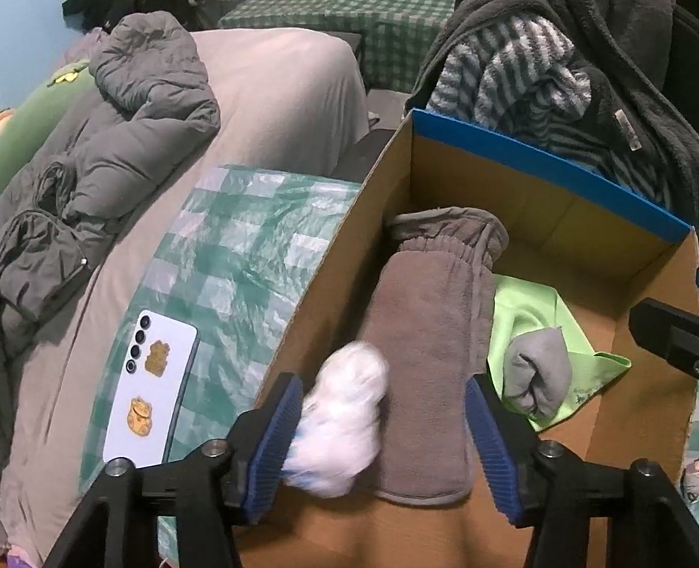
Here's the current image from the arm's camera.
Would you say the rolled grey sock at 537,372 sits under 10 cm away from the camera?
No.
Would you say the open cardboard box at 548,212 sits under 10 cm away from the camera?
No.
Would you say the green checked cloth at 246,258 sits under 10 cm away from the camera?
No.
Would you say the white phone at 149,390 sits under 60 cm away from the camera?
Yes.
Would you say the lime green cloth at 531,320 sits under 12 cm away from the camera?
No.
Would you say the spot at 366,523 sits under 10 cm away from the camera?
No.
